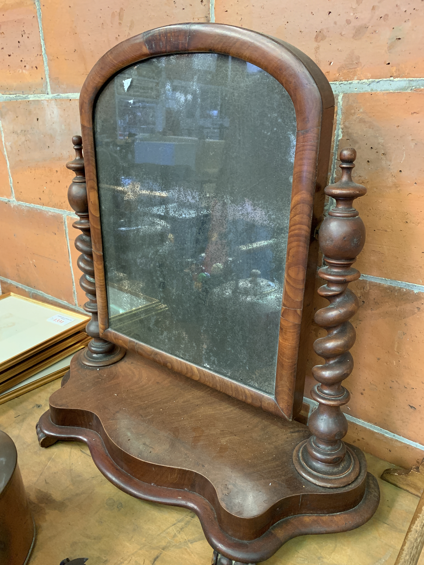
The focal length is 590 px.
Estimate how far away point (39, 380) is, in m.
1.19
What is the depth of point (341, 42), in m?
0.84
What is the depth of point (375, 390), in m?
0.96
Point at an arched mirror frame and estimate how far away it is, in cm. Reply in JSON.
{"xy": [303, 190], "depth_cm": 75.1}
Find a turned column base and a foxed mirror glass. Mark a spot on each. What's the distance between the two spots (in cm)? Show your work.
Turned column base: pixel (325, 469), depth ~ 85.0 cm
Foxed mirror glass: pixel (196, 208), depth ~ 87.9 cm
Offset across the image ~ 42.3 cm
Depth offset = 87.9 - 85.0 = 2.9 cm
Straight-line distance = sqrt(offset across the image**2 + depth offset**2) = sqrt(42.3**2 + 2.9**2) = 42.4 cm
